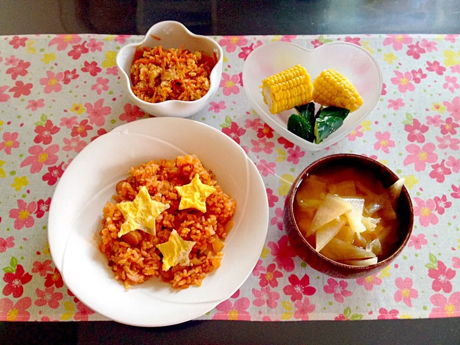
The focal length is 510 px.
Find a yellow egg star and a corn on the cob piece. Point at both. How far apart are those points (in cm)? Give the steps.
Yellow egg star: pixel (140, 213), depth ≈ 49.6 cm
Corn on the cob piece: pixel (287, 89), depth ≈ 53.5 cm
Gap in the image plane ≈ 19.4 cm
Depth gap = 53.5 − 49.6 = 3.9 cm
Straight-line distance = √(gap in the image plane² + depth gap²) = √(19.4² + 3.9²) = 19.8 cm
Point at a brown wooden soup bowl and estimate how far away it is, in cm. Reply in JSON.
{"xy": [321, 258], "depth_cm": 45.2}
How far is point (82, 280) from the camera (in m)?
0.475
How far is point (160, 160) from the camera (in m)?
0.532
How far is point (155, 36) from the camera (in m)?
0.556
